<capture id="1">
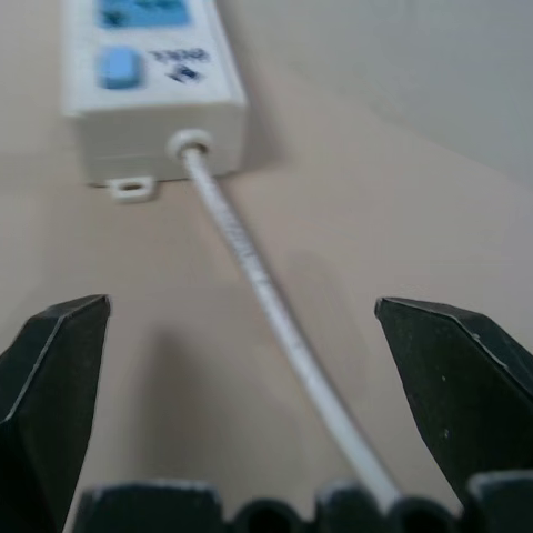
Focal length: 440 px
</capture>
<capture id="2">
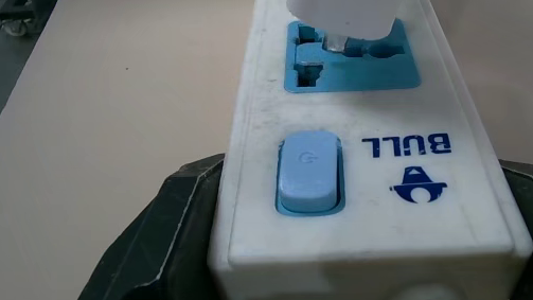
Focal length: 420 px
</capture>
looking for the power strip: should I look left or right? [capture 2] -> Right.
